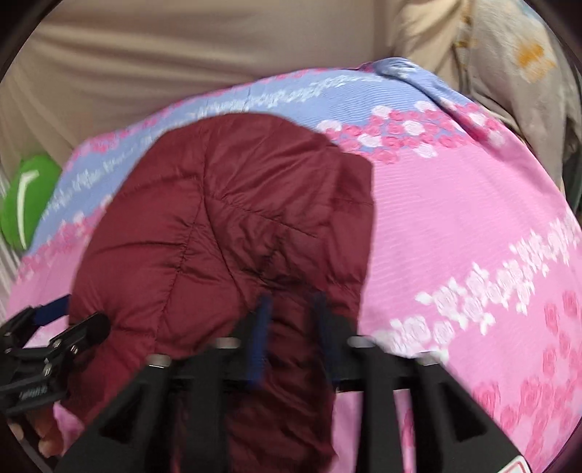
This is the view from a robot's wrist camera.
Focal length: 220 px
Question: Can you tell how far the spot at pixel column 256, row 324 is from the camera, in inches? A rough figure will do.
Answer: 3 in.

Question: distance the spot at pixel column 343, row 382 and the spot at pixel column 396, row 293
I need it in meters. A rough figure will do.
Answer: 0.13 m.

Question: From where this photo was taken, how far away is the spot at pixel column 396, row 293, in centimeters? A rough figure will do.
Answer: 17 cm.

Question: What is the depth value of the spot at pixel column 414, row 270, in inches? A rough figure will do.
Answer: 7 in.

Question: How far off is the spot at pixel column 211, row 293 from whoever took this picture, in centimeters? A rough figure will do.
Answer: 13 cm.

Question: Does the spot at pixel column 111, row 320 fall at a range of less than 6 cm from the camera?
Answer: No.

